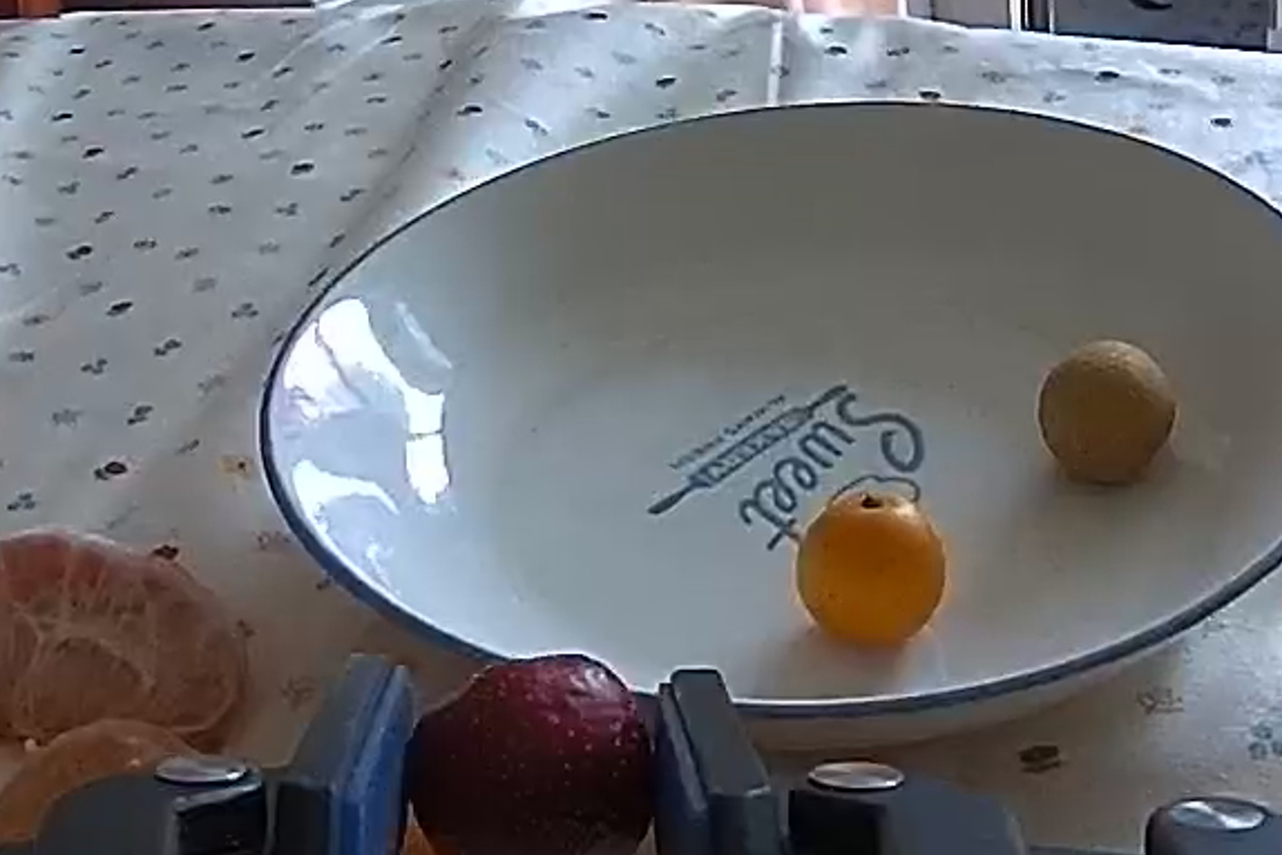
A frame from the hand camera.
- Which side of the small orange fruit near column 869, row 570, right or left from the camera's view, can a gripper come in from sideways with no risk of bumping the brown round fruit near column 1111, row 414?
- Left.
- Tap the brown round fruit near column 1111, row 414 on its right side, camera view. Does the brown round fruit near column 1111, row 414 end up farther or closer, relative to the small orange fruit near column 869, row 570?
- Closer.
